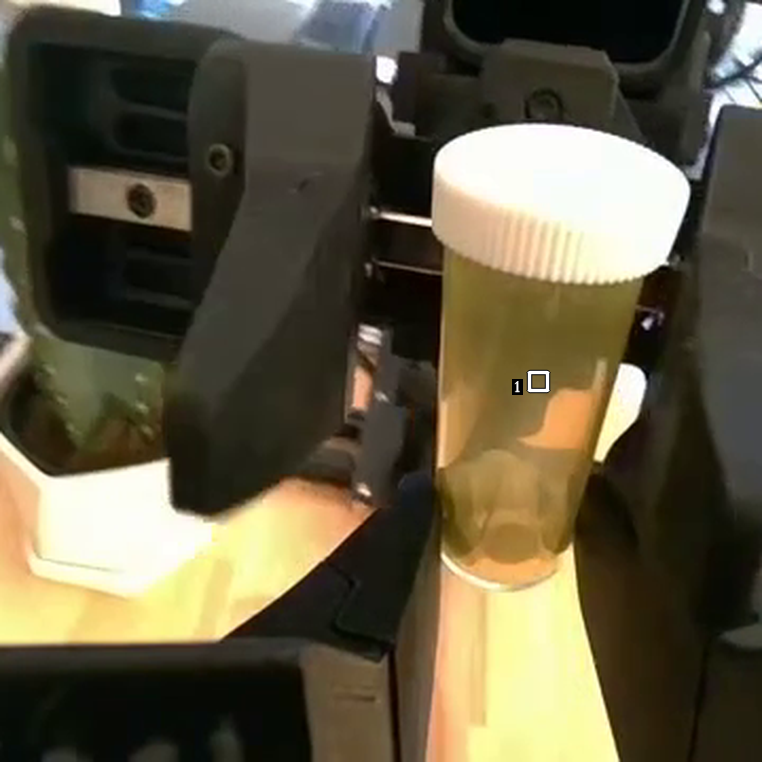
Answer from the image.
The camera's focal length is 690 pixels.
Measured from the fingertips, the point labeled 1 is 3.4 centimeters away.
